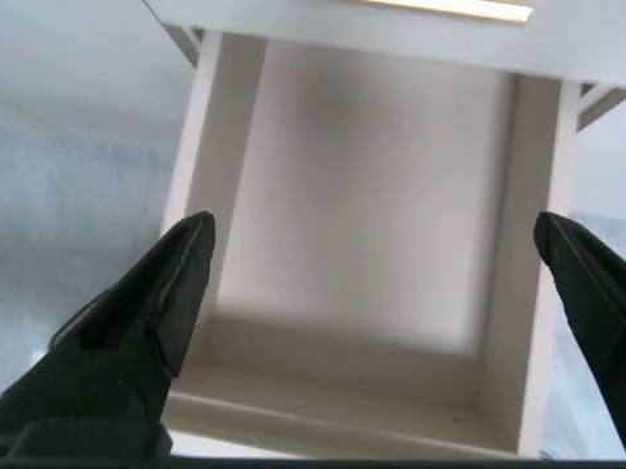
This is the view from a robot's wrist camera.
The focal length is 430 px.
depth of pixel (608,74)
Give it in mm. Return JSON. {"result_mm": 294}
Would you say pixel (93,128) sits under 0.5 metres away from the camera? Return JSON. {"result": false}
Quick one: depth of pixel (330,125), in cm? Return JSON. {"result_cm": 52.5}
